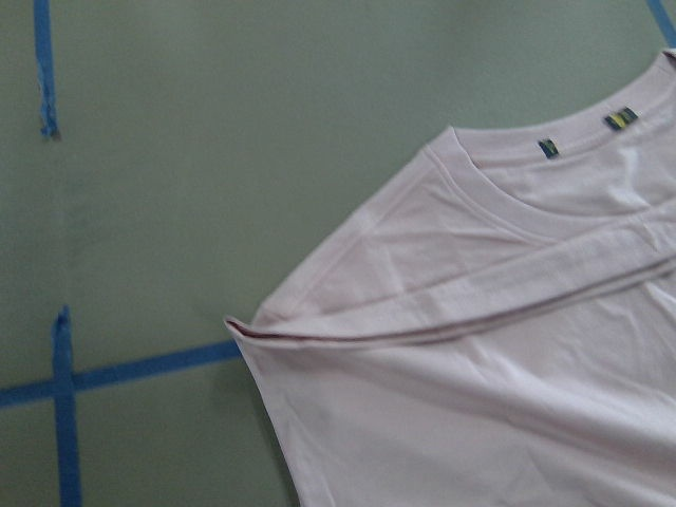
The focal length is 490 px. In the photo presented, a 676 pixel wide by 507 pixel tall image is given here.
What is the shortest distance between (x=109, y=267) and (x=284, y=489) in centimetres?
14.7

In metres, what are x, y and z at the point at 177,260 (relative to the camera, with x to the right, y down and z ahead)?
(-0.088, 0.002, 0.268)

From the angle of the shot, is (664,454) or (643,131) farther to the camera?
(643,131)

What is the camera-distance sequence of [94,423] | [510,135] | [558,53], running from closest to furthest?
[94,423] → [510,135] → [558,53]

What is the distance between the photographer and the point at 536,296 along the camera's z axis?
10.54 inches

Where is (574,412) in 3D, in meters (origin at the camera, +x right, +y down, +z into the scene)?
(0.120, 0.080, 0.250)

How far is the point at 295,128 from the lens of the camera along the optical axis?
292mm

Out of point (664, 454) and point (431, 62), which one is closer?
point (664, 454)

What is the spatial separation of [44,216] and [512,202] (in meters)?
0.264

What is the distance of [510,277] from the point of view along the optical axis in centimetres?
27.0

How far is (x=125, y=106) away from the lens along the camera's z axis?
295 millimetres

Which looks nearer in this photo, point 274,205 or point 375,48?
point 274,205

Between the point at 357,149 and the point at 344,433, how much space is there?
0.518 feet

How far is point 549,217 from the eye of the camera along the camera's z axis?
0.282 meters

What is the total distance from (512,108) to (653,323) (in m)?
0.147

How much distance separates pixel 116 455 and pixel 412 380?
0.494ft

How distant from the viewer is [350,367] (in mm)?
253

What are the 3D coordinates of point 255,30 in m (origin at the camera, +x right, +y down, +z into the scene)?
(-0.053, -0.144, 0.313)

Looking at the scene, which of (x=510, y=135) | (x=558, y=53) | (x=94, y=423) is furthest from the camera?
(x=558, y=53)

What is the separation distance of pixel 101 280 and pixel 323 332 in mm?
122

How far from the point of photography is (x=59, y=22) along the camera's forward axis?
0.311 m

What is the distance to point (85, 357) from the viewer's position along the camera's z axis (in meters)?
0.252

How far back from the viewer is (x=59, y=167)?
11.09 inches
